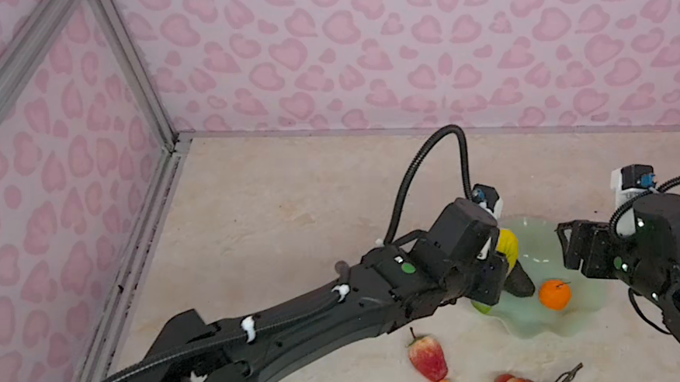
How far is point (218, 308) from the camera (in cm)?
97.3
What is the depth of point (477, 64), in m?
1.14
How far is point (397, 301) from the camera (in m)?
0.58
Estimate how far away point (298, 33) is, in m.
1.09
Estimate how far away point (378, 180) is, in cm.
116.4
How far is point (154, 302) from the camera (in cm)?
100.0
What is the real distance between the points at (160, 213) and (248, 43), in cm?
37.3
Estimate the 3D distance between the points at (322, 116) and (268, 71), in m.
0.15
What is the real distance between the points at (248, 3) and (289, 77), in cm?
17.1
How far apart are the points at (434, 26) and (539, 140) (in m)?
0.34
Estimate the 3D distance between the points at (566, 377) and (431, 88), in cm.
61.3
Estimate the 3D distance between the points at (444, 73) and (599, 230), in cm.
55.6
